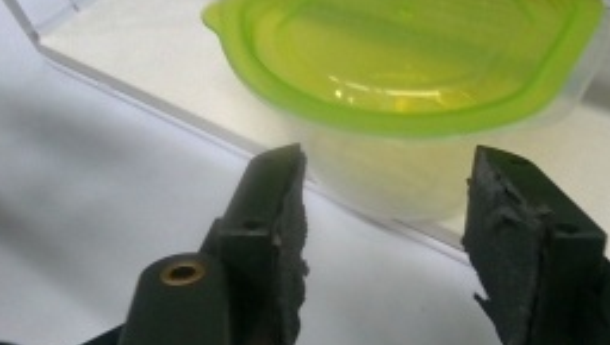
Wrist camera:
The distance between the lens and point (x=463, y=270) is 7 inches.
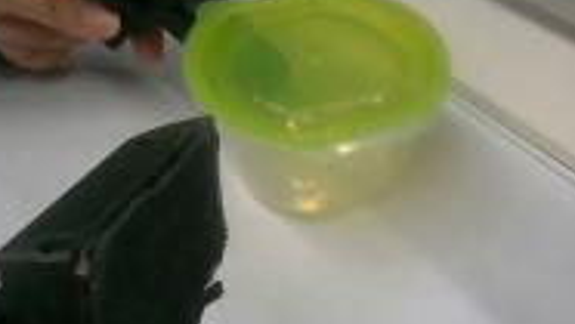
The distance between the lens and point (x=335, y=91) is 11 inches.
